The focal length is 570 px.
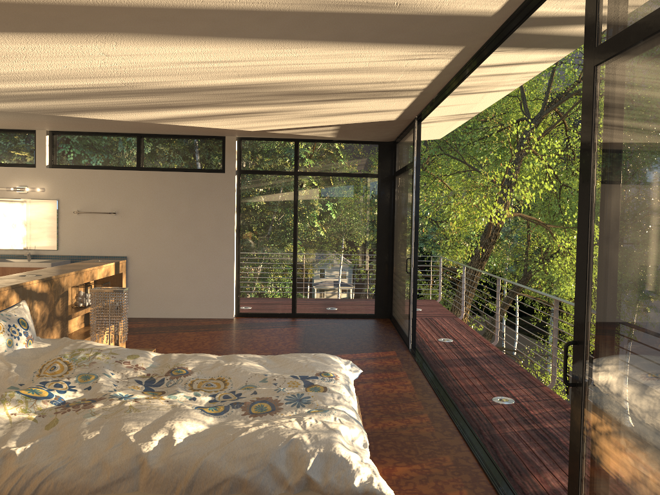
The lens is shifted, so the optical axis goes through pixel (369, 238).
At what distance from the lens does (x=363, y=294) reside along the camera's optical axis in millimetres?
8024

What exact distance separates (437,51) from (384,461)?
246cm

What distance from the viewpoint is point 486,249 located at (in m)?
11.2

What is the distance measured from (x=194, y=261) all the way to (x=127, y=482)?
5.98m

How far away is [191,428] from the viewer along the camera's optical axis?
2.23 m

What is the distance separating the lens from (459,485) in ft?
10.1

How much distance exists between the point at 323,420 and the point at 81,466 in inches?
35.1

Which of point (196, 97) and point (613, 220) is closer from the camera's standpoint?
point (613, 220)

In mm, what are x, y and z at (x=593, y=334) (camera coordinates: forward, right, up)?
(1977, 777, -333)

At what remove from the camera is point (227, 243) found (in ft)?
25.4

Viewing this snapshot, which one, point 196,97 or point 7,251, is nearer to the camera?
point 196,97

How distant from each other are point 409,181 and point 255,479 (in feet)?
15.6

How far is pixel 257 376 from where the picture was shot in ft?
9.63

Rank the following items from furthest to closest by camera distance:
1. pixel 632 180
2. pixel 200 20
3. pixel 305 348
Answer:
pixel 305 348, pixel 200 20, pixel 632 180

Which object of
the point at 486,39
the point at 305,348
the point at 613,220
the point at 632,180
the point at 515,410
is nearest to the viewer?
the point at 632,180

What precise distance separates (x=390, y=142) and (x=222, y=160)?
2.32 metres

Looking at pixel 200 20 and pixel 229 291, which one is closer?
pixel 200 20

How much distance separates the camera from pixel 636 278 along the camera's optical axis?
1714 mm

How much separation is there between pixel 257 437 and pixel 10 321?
5.94ft

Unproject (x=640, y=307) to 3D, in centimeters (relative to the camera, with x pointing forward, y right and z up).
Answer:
(169, 80, -20)

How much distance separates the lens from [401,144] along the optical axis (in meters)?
7.21

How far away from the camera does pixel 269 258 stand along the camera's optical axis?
25.9 feet

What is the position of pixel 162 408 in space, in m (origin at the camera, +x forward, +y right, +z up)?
(2.37, -0.86, -0.71)
